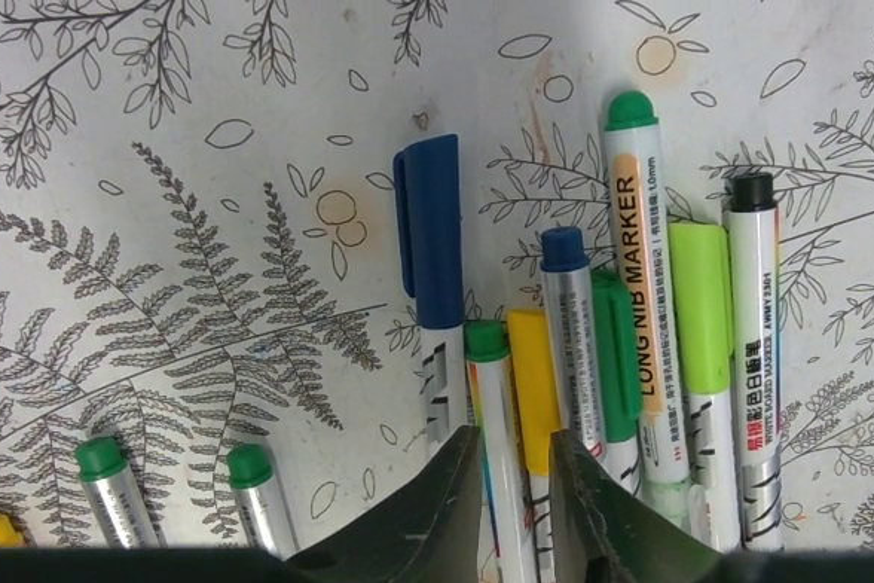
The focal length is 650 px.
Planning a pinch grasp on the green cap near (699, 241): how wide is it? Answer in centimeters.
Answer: About 1.3 centimeters.
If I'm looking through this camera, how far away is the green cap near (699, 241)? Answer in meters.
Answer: It's about 0.144 meters away.
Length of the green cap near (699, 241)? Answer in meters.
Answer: Maybe 0.040 meters.
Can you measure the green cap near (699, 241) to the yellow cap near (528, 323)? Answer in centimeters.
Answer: About 4.2 centimeters, straight-line.
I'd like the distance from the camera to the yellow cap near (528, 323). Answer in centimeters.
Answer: The depth is 14.6 centimeters.
